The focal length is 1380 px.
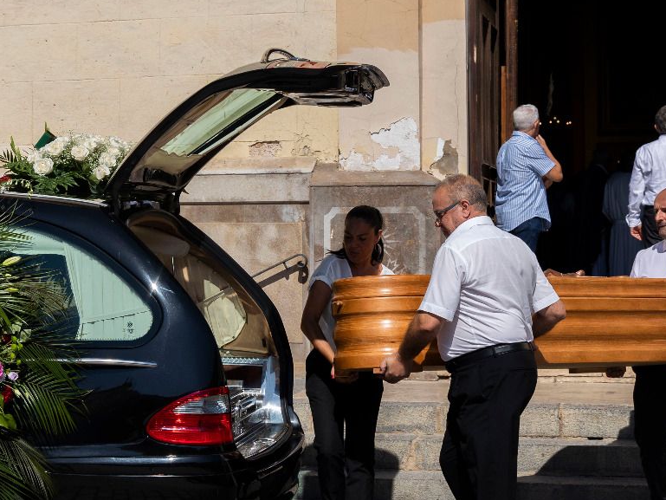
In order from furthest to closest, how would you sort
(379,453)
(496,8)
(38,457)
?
(496,8)
(379,453)
(38,457)

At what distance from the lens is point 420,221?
33.5ft

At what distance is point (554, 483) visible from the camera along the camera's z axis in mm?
7663

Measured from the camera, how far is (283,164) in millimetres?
10712

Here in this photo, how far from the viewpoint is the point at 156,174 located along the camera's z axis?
21.2 ft

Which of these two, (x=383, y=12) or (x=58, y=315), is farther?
(x=383, y=12)

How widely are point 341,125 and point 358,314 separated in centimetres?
474

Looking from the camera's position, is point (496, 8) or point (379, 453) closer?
point (379, 453)

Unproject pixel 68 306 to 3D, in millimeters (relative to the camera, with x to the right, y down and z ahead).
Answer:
(-1046, 225, 5397)

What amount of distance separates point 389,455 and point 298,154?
336 cm

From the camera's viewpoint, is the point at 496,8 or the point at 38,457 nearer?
the point at 38,457

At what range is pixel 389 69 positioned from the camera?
10457 millimetres

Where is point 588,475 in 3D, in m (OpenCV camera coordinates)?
(1.42, 1.25, 7.92)

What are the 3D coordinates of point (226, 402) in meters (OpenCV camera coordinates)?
(-0.42, 0.60, 5.39)

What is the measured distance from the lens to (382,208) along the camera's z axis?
33.7 ft

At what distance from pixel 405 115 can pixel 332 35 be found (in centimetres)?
87

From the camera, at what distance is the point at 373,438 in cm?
664

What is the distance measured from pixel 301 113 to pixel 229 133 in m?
3.86

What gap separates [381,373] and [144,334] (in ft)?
3.66

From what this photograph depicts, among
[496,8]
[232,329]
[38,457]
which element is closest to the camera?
[38,457]

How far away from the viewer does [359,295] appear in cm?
596

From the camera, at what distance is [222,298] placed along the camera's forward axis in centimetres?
633

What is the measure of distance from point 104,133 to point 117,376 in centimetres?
589
